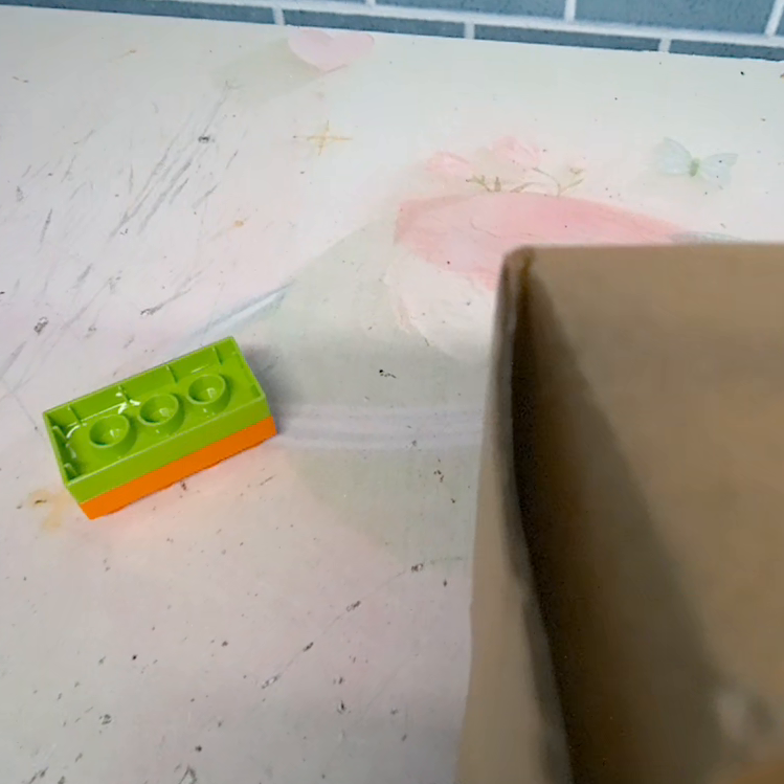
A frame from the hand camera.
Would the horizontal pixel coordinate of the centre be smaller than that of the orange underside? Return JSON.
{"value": "no"}
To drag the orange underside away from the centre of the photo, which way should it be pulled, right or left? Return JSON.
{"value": "left"}
